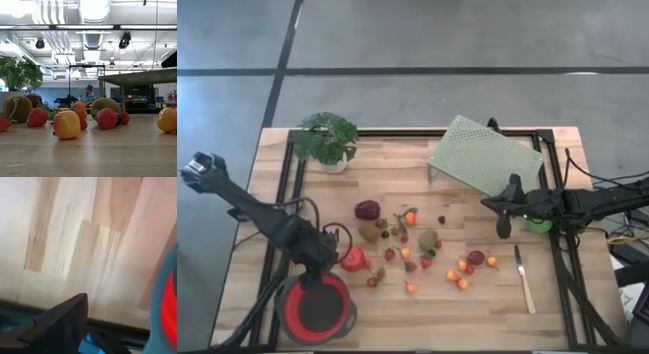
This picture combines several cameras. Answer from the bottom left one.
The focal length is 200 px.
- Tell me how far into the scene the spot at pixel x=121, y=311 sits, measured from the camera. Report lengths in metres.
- 0.242 m
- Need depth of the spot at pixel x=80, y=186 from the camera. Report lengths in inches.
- 7.2 in
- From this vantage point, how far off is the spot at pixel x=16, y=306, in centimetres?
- 24.1 cm
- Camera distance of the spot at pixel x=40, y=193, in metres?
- 0.190 m
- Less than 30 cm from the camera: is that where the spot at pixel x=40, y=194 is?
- yes
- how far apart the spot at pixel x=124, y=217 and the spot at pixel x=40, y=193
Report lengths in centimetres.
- 7.8 cm
